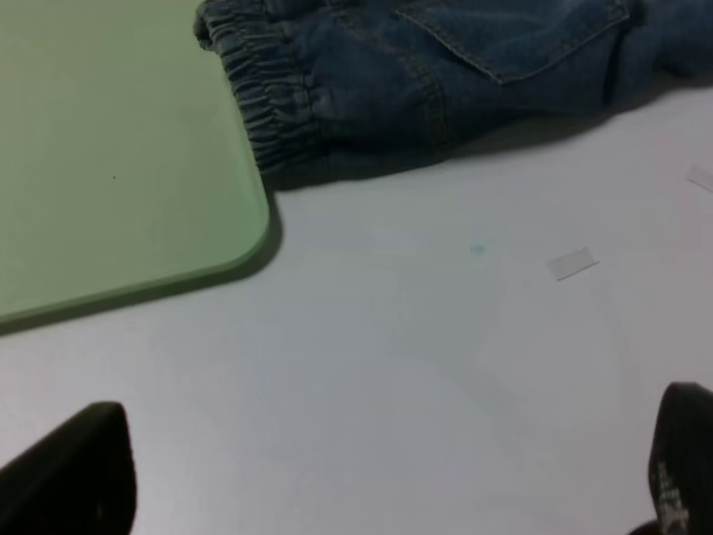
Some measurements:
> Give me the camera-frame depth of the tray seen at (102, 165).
14.5 in
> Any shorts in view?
Yes
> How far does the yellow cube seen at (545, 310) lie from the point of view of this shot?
No yellow cube in view
